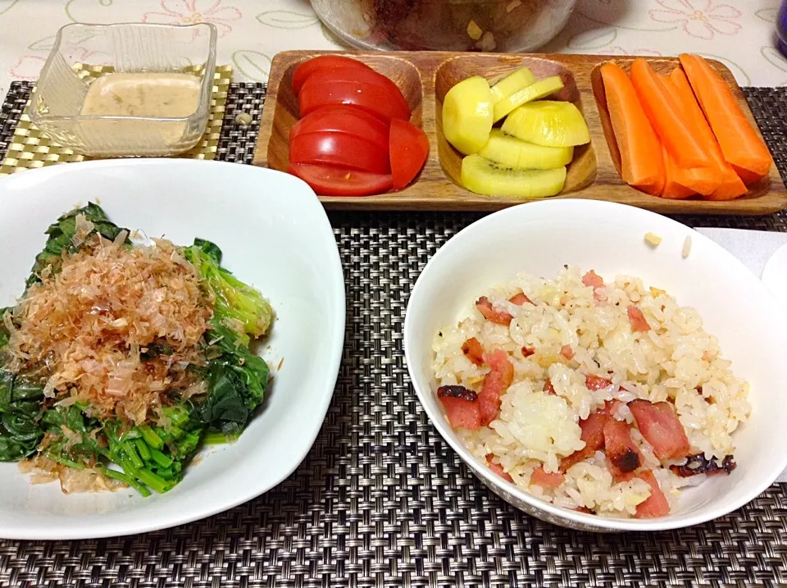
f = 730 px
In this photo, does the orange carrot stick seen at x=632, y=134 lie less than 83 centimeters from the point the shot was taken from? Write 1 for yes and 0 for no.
1
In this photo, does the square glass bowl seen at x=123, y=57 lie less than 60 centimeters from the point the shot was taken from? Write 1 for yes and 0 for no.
1
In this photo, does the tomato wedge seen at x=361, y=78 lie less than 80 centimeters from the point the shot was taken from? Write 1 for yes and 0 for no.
1
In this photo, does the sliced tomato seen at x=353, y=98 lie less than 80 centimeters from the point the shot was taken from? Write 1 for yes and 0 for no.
1
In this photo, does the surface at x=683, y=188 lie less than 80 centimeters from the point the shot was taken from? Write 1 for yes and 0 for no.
1
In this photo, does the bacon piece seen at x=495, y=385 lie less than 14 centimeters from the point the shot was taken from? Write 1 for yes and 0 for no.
0
